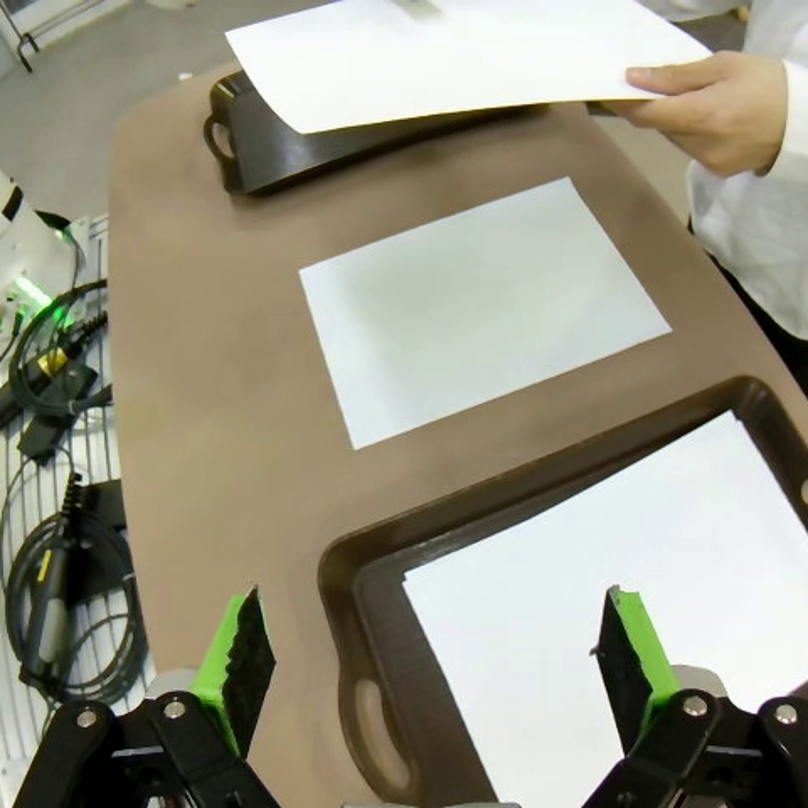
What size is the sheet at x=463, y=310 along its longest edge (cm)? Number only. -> 29.5
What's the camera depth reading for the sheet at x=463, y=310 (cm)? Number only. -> 54.3
